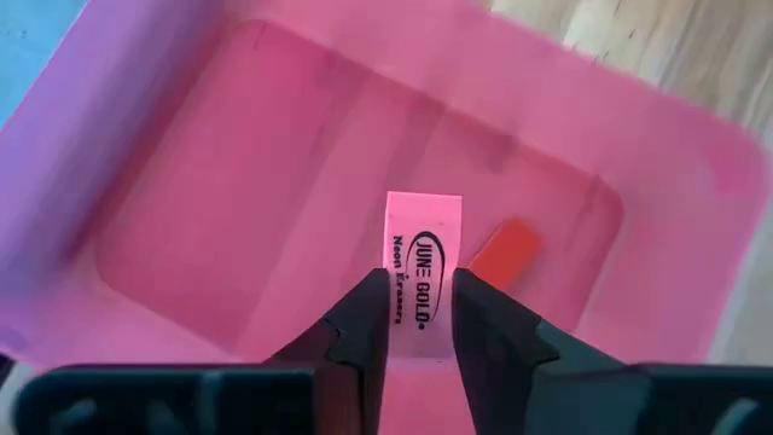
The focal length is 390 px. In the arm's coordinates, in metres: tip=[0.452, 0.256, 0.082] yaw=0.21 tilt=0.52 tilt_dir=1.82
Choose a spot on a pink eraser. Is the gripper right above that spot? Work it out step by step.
Pink eraser: pixel (424, 261)
Spot straight below the gripper: (425, 289)
Error right in the picture ≈ 0.000 m
Error up in the picture ≈ 0.007 m
Picture right, in the arm's axes = (cos(yaw), sin(yaw)) = (cos(0.21), sin(0.21)) = (0.978, 0.208)
Picture up, in the arm's axes = (-sin(yaw), cos(yaw)) = (-0.208, 0.978)
Move = error right × picture right + error up × picture up = 0.000 × (0.978, 0.208) + 0.007 × (-0.208, 0.978) = (-0.001, 0.007) m
New position = tip + move = (0.452, 0.256) + (-0.001, 0.007) = (0.451, 0.263) m
Length of the move = √((-0.001)² + 0.007²) = 0.007 m
Lined up (within 0.02 m)? 0.007 < 0.02, so yes
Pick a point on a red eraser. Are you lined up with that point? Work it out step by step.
Red eraser: pixel (507, 251)
Spot straight below the gripper: (425, 289)
Error right in the picture ≈ 0.045 m
Error up in the picture ≈ 0.018 m
Picture right, in the arm's axes = (cos(yaw), sin(yaw)) = (cos(0.21), sin(0.21)) = (0.978, 0.208)
Picture up, in the arm's axes = (-sin(yaw), cos(yaw)) = (-0.208, 0.978)
Move = error right × picture right + error up × picture up = 0.045 × (0.978, 0.208) + 0.018 × (-0.208, 0.978) = (0.040, 0.027) m
New position = tip + move = (0.452, 0.256) + (0.040, 0.027) = (0.492, 0.283) m
Length of the move = √(0.040² + 0.027²) = 0.048 m
Lined up (within 0.02 m)? 0.048 ≥ 0.02, so no
